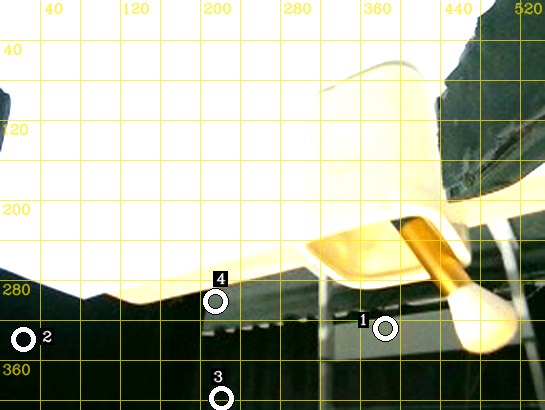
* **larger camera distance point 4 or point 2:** point 4
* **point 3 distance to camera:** 2.54 metres
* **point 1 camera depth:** 1.76 metres
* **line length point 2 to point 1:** 1.25 metres
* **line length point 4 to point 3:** 0.58 metres
